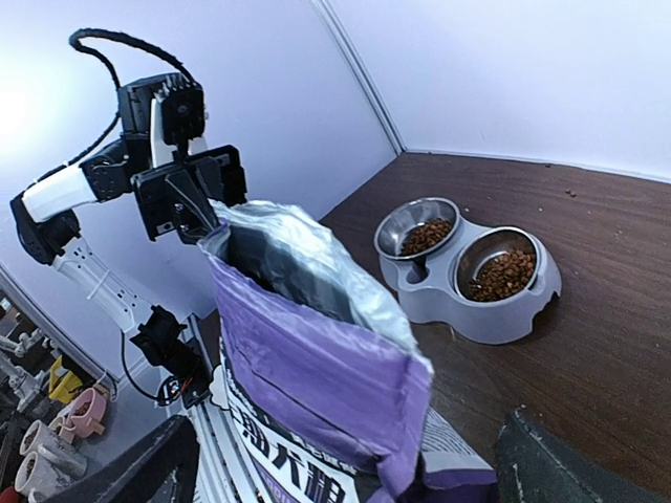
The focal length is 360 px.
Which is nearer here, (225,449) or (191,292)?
(225,449)

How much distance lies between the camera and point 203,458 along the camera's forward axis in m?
0.445

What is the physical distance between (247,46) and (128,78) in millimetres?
290

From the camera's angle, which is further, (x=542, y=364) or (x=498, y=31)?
(x=498, y=31)

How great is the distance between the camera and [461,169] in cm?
72.6

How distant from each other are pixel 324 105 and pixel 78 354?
0.893m

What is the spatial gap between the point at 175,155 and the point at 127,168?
104 millimetres

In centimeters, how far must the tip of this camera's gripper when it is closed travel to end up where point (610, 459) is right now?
29.9

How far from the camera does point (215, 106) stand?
0.735 meters

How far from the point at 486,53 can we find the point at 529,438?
0.685 meters

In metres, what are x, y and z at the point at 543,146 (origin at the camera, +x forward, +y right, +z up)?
(0.599, 0.397, 0.202)

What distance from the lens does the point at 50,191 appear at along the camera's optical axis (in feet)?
1.214

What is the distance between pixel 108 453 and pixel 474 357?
724 mm

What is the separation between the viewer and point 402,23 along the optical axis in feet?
2.195

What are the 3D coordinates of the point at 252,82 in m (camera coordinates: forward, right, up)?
(0.763, -0.210, 0.396)

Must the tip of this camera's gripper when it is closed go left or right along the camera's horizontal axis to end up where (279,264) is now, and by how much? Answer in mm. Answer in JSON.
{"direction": "left", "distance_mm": 38}

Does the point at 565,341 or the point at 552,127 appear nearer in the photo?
the point at 565,341

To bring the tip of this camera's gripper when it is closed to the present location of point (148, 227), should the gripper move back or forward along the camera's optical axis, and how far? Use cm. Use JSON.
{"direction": "forward", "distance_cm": 19.2}

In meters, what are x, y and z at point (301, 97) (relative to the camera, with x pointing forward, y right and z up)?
(0.836, -0.099, 0.379)

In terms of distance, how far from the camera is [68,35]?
51.2 cm

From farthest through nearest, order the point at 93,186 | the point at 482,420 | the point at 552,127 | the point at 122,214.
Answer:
the point at 122,214, the point at 552,127, the point at 93,186, the point at 482,420

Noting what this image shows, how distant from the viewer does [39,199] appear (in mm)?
380

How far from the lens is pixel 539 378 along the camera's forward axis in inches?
12.52

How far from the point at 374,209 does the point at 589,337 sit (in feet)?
1.767

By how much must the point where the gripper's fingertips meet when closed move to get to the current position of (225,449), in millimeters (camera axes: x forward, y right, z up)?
(353, -169, -238)

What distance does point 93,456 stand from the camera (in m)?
0.556

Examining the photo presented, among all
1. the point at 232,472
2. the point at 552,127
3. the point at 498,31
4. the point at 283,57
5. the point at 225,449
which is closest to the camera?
the point at 232,472
